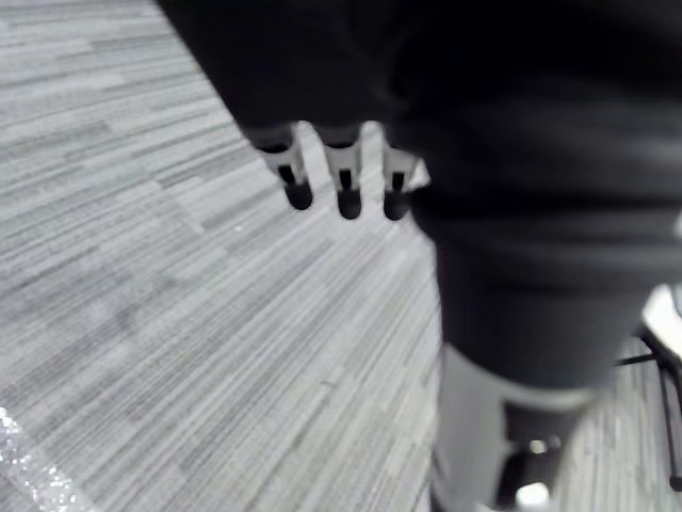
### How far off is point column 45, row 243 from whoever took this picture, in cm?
Around 43.8cm

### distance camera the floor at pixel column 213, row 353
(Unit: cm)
Around 48.3cm

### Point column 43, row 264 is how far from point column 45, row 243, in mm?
Around 30mm

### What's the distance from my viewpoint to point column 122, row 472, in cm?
Around 38.1cm

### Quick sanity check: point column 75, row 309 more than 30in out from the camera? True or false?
False

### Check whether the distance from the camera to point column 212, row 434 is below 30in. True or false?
True

